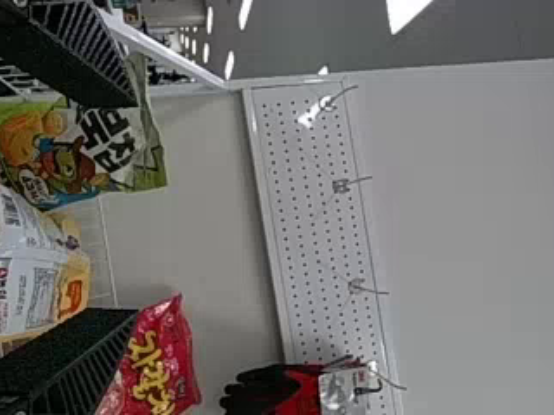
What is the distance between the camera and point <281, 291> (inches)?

About 24.8 inches from the camera.

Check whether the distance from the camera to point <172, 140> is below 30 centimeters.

Nope.

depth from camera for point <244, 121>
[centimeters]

Somewhere near 63.8 centimeters.

